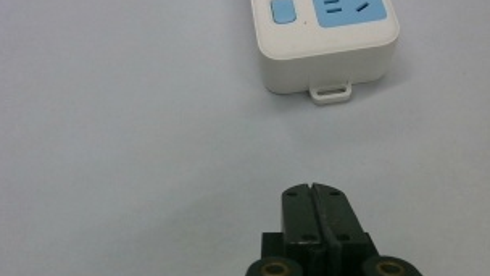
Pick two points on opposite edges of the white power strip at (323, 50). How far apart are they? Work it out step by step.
Actual span ≈ 6.4 cm
Endpoints: (260, 50), (392, 50)
Apparent span = 392 - 260 = 132 px
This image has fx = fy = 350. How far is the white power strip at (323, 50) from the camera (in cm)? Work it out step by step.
Depth = focal length · actual span / apparent span = 350 · 6.4 / 132 = 17.0 cm
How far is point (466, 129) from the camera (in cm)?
18.0
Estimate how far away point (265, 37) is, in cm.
17.2
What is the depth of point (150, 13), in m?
0.221
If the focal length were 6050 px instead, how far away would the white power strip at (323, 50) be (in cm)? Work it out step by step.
Depth = focal length · actual span / apparent span = 6050 · 6.4 / 132 = 293.3 cm
